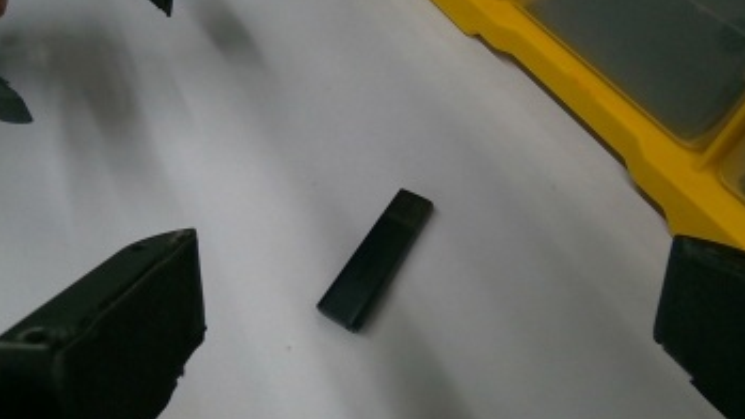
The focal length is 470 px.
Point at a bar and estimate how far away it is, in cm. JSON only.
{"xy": [376, 259], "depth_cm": 18.0}
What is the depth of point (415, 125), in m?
0.225
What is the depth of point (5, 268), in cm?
20.6
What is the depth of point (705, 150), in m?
0.165
